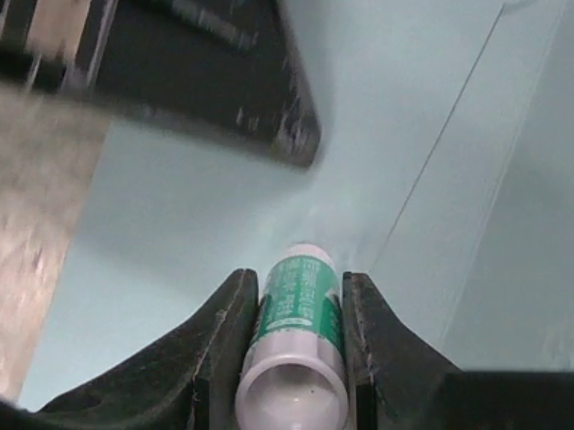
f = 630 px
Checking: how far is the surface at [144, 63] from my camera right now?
122 mm

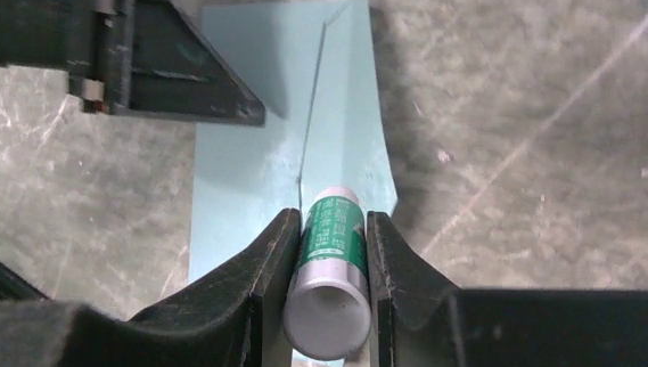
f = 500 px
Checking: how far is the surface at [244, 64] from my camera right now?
321 mm

